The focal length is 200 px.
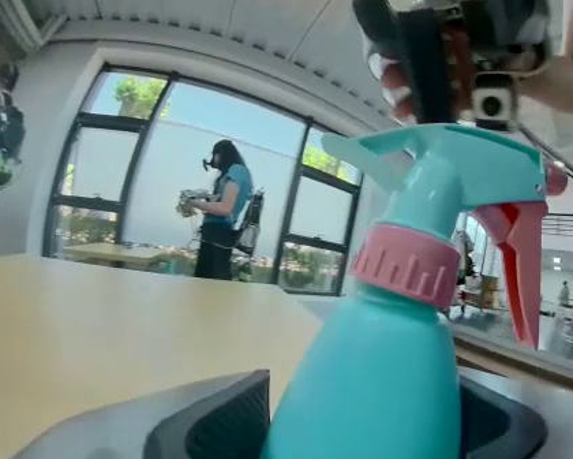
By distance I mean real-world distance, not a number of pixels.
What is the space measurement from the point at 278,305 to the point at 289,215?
2.03m

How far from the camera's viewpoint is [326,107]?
2.34 metres

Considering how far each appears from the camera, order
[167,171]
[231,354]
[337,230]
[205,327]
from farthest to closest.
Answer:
[337,230] → [167,171] → [205,327] → [231,354]

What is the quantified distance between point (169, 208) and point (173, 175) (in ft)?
1.10

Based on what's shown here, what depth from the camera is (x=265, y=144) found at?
249.1 centimetres

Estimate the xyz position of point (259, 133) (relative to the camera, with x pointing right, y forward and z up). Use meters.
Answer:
(-0.343, 2.480, 1.130)

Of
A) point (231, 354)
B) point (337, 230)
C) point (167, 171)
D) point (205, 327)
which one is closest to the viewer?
point (231, 354)

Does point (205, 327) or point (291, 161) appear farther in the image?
point (291, 161)

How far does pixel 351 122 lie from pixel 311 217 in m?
1.30

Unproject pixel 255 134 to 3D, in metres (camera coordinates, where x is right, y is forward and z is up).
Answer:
(-0.387, 2.467, 1.105)

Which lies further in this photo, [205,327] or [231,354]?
[205,327]

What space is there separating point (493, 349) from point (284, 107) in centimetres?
380.2

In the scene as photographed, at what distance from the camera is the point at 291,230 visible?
2.54 metres

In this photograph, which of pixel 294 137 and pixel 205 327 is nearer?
pixel 205 327

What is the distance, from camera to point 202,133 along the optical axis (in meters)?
2.30

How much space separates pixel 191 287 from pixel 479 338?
2892mm

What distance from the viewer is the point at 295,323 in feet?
1.34

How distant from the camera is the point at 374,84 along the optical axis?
2017 mm

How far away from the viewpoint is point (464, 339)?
1.60 meters

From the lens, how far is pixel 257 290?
0.67 metres

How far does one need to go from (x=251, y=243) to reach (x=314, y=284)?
1.36m

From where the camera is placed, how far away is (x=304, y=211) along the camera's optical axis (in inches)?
101.90

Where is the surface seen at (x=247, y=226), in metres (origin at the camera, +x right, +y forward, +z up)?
(-0.288, 1.594, 0.028)
